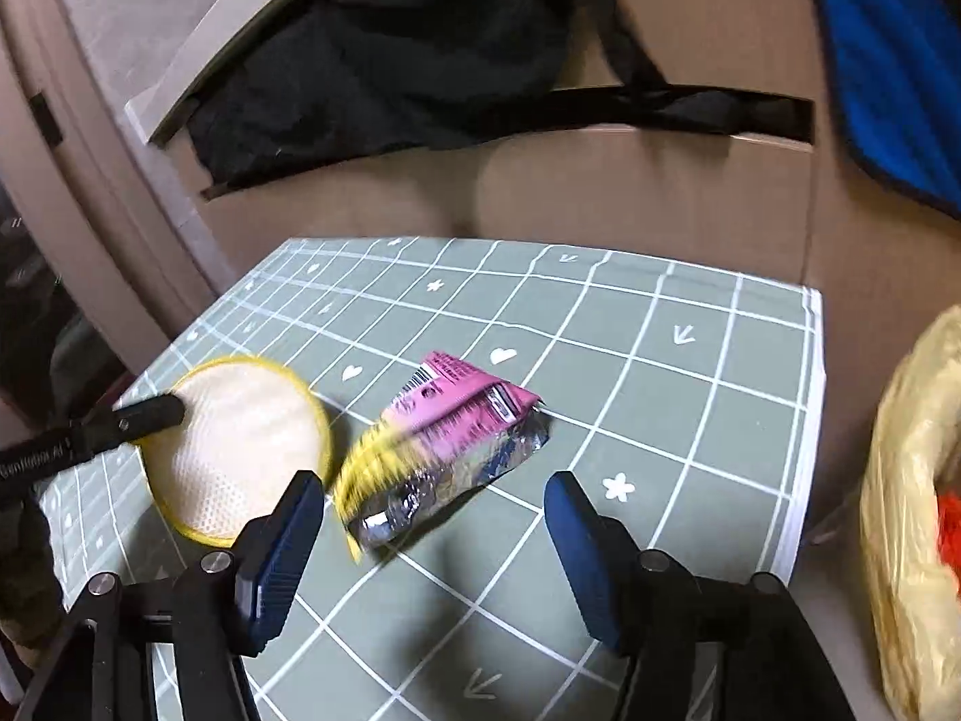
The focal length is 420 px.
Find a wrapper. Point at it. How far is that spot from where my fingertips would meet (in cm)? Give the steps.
Where the fingertips would meet: at (434, 483), depth ~ 12.9 cm
Wrapper: at (448, 446), depth ~ 17.0 cm
Forward = object depth - fingertip depth = 17.0 - 12.9 = 4.1 cm
Right of the fingertips ~ 0.6 cm
Down from the fingertips ~ -0.5 cm
Straight-line distance = sqrt(forward**2 + right**2 + down**2) = sqrt(4.1**2 + 0.6**2 + (-0.5)**2) = 4.2 cm
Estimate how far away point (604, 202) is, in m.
0.260
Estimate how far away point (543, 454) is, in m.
0.190
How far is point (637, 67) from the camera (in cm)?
16.5
